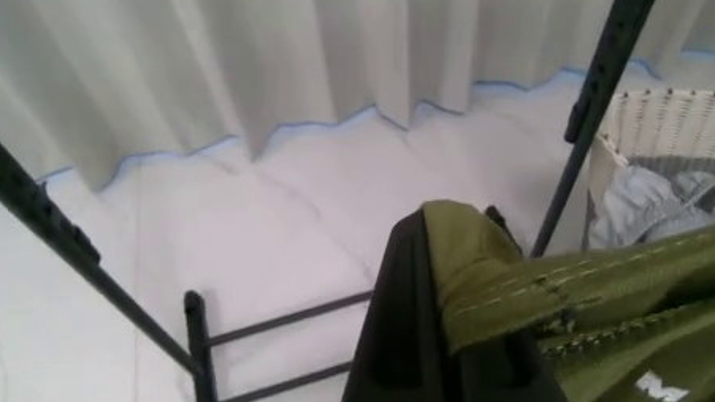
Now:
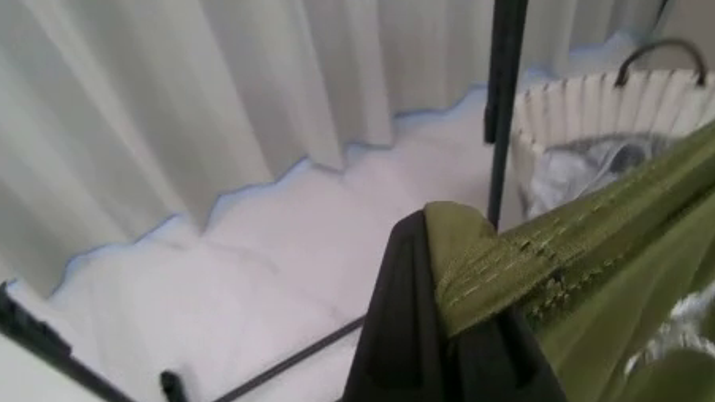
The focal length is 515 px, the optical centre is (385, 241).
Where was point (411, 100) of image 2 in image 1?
[495, 70]
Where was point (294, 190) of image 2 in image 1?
[354, 138]
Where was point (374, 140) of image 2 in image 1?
[447, 103]
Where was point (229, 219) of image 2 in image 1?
[283, 152]
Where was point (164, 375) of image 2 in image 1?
[188, 295]
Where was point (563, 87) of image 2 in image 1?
[666, 97]
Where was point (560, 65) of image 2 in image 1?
[666, 64]
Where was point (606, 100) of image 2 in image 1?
[711, 121]
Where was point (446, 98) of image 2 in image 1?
[533, 76]
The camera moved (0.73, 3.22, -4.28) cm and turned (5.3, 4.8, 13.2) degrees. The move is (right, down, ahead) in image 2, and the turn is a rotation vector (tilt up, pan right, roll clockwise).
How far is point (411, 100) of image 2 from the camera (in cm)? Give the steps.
In image 1: (495, 70)
Lens distortion: small
Without the rotation = (495, 70) rotated by (-5.3, -4.8, -13.2) degrees = (414, 108)
Parallax in y = 108 − 100 = 8 px, too small to triangulate
Depth by eye ≈ 157.0 cm
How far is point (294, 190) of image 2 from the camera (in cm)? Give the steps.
In image 1: (354, 138)
Lens distortion: small
Without the rotation = (354, 138) rotated by (-5.3, -4.8, -13.2) degrees = (294, 200)
Parallax in y = 200 − 190 = 10 px
Pixels from centre = 200 − 241 = -41 px
Depth = (focal length × move down − pixels from centre × move ahead) / parallax = (515 × 3.22 − (-41) × (-4.28)) / 10 = (1658.3 − 175.48) / 10 = 1482.82 / 10 = 148.3 cm
